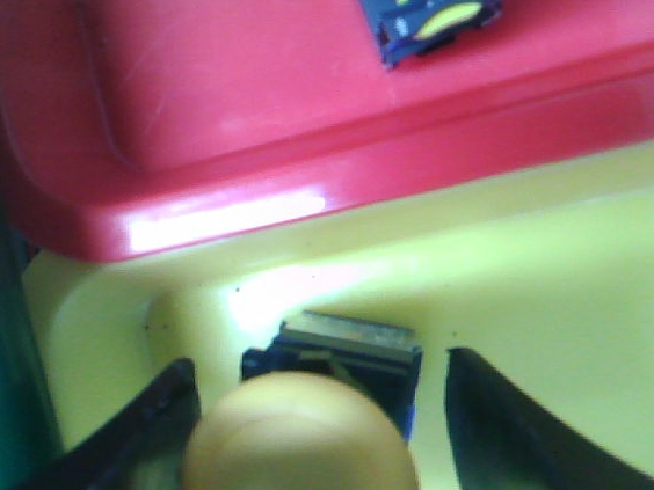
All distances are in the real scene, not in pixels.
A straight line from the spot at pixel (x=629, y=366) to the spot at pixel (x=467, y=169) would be 7.4 centimetres long.
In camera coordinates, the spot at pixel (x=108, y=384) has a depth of 15.5 centimetres.
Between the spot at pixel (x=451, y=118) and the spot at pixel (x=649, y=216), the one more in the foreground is the spot at pixel (x=451, y=118).
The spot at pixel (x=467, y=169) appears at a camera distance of 12.5 centimetres.
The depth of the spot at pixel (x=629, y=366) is 15.2 centimetres.
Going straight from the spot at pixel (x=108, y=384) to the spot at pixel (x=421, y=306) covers 8.8 centimetres.
